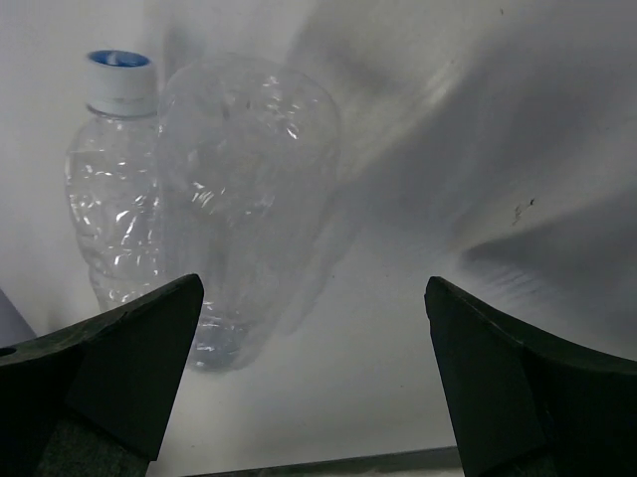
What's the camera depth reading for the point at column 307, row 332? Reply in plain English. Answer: It's about 23.0 centimeters away.
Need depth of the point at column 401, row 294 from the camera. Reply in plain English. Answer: I'd say 18.0 centimeters.
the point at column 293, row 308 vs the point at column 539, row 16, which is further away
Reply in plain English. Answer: My answer is the point at column 293, row 308.
